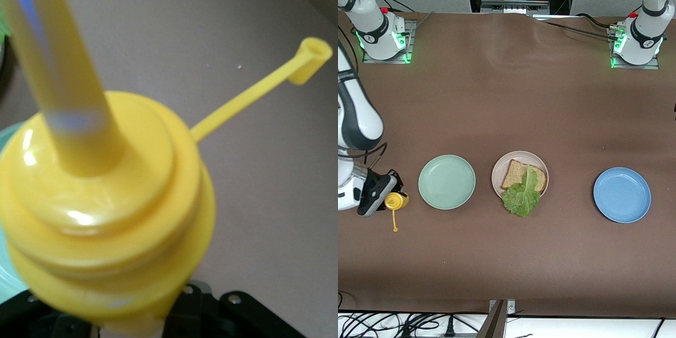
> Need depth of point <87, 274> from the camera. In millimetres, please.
Roughly 71 mm from the viewpoint.
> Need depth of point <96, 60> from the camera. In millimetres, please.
Roughly 331 mm from the viewpoint.
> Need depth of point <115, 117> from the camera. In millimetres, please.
Roughly 84 mm from the viewpoint.
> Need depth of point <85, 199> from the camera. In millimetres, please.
Roughly 71 mm from the viewpoint.
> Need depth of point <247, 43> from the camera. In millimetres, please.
Roughly 314 mm from the viewpoint.
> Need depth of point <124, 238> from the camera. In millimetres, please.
Roughly 73 mm from the viewpoint.
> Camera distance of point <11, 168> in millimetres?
Its depth is about 80 mm.
